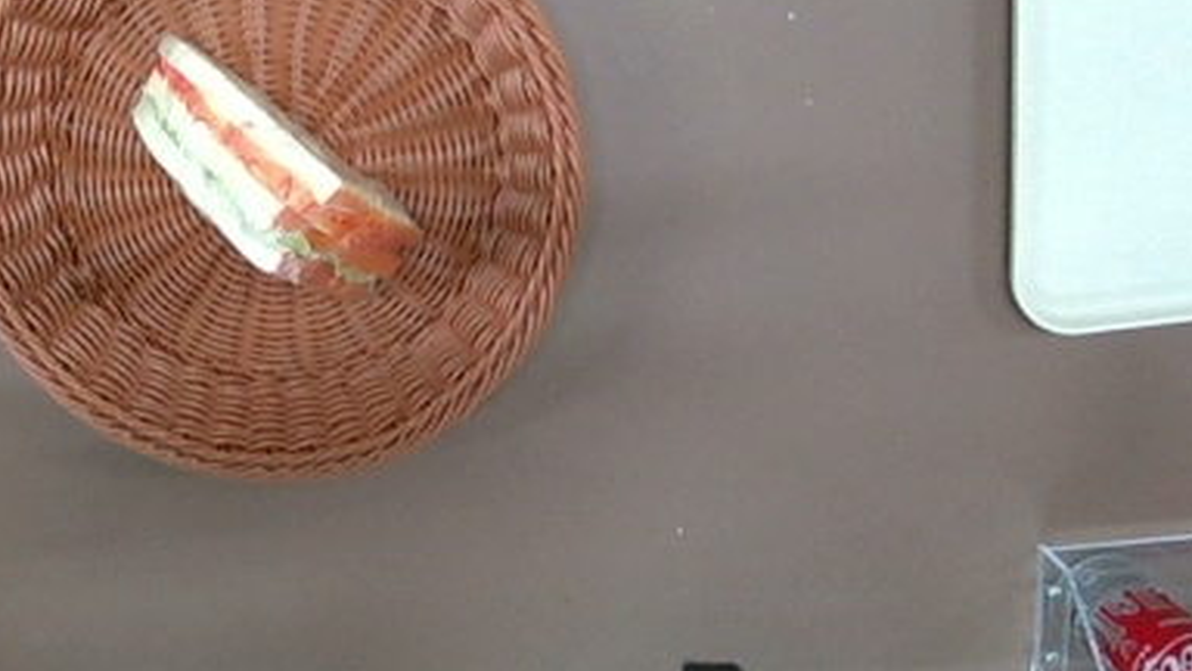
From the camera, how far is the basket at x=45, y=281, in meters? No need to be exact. 0.59 meters
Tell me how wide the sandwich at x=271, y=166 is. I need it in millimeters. 52 millimeters
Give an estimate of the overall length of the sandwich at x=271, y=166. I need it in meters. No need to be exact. 0.14 meters
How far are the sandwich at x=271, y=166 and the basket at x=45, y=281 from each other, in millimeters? 162 millimeters
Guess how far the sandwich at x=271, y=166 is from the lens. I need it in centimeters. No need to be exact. 49 centimeters
